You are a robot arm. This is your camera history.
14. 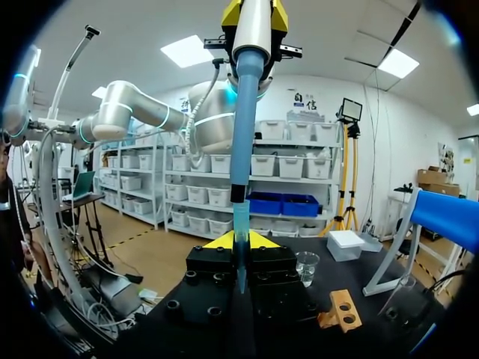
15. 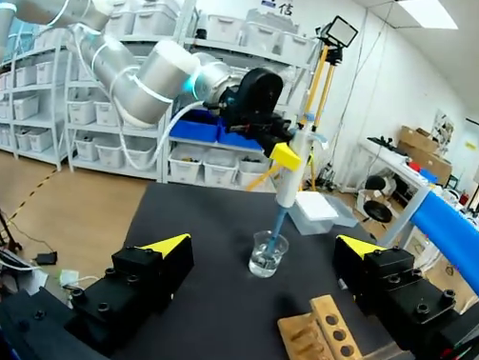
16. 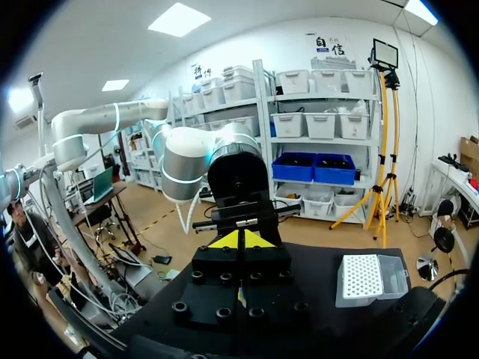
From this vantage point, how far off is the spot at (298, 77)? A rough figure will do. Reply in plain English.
Estimated at 1.2 meters.

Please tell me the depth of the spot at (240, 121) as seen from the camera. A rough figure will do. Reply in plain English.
It's 1.7 meters away.

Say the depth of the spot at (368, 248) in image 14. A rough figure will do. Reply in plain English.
0.4 meters or so.

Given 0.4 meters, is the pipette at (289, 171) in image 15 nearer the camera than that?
yes

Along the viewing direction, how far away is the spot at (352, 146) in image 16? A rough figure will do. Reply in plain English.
Estimated at 1.6 meters.

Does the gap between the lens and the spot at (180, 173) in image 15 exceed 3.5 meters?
no

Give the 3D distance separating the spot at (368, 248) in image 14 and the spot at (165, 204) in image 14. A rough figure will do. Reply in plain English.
About 2.4 meters apart.

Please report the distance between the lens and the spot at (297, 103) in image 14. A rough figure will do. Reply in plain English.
It's roughly 2.2 meters from the lens.

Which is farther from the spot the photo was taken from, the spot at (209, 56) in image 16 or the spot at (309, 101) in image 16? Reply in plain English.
Looks like the spot at (209, 56) in image 16.

